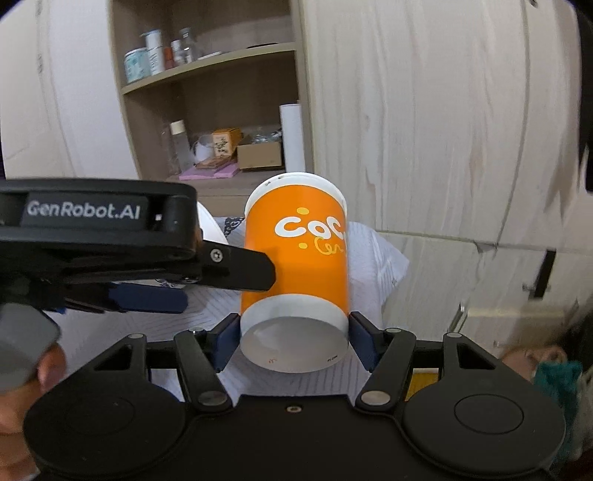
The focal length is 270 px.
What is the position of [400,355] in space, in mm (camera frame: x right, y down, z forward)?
(33, 30, 77)

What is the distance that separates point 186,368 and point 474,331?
2.464ft

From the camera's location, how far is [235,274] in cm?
10.9

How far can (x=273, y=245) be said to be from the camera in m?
0.139

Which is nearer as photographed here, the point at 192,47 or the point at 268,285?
the point at 268,285

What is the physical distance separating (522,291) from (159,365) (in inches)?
29.04

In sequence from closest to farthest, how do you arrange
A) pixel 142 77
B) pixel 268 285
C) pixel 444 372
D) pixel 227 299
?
pixel 444 372 < pixel 268 285 < pixel 227 299 < pixel 142 77

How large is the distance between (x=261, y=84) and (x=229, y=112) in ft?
0.447

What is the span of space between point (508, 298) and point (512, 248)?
6.21 inches

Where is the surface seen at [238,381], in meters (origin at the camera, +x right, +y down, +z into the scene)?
(-0.035, 0.080, 0.162)

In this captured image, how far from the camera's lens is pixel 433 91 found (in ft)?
1.092

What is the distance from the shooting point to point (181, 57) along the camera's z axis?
1.803ft

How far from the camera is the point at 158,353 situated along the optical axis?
0.082 m

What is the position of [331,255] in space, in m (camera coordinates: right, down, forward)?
(0.019, -0.001, 0.139)

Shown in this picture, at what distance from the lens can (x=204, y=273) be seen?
0.316ft

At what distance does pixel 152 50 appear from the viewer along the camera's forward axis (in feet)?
1.545

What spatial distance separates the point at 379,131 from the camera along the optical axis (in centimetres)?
40.1

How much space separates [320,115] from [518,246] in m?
0.481

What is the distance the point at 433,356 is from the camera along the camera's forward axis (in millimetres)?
81

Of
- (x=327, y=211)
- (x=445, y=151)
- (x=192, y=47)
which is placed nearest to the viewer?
(x=327, y=211)

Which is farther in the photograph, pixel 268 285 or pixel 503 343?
pixel 503 343

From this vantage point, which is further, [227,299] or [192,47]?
[192,47]

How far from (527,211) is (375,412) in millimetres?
567
